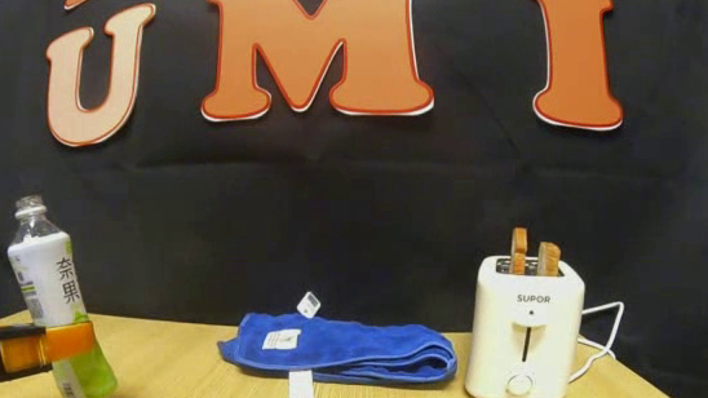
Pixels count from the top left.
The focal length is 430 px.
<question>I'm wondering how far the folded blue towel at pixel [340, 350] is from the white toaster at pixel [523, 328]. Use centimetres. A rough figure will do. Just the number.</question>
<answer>26</answer>
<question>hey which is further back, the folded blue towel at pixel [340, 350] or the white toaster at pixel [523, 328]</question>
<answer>folded blue towel</answer>
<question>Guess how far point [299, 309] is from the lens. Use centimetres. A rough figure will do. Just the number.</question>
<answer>67</answer>
